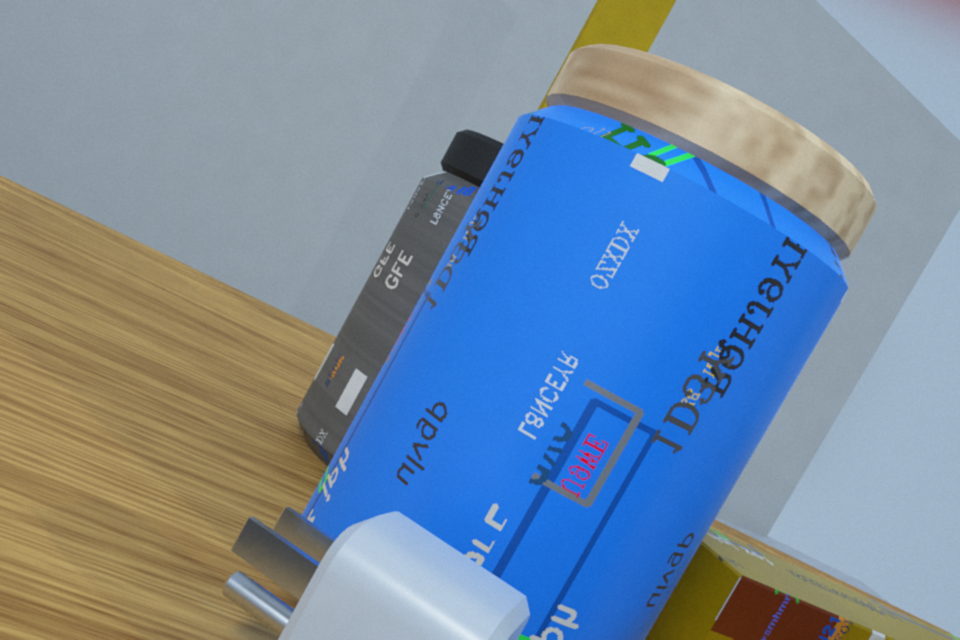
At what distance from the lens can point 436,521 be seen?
0.183 m

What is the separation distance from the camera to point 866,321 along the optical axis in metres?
5.356

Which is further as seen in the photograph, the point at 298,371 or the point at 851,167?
the point at 298,371

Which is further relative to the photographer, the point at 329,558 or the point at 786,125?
the point at 786,125

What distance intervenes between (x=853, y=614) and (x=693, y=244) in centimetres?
19.0

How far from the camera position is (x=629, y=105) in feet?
0.603

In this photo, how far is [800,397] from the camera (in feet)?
17.434

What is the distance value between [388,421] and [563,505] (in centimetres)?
4.2

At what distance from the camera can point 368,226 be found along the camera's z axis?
12.572 feet

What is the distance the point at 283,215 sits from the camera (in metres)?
3.661

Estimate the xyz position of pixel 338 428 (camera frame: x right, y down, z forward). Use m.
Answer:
(-0.043, 0.033, 0.285)

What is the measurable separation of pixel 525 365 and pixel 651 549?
4.6 centimetres

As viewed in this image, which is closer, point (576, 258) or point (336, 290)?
point (576, 258)

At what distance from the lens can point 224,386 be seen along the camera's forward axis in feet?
1.034

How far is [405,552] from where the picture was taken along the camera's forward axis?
145 mm

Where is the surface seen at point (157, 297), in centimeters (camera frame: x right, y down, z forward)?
(-13.3, -0.9, 38.5)

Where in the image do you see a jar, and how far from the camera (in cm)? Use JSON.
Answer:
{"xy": [606, 340], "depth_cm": 17.7}

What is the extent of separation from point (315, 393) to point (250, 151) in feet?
11.137
